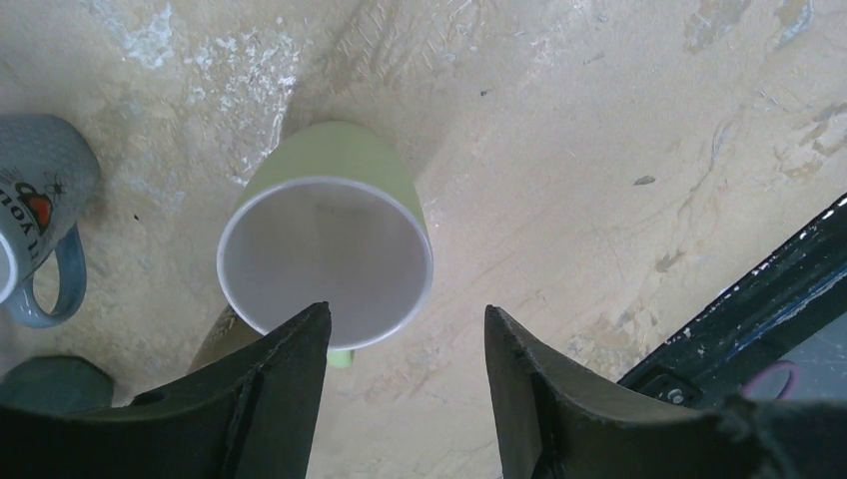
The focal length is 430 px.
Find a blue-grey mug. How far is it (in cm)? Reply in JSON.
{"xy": [48, 160], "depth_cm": 18.5}
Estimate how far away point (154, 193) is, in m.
0.242
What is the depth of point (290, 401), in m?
0.103
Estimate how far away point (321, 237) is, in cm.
26.8
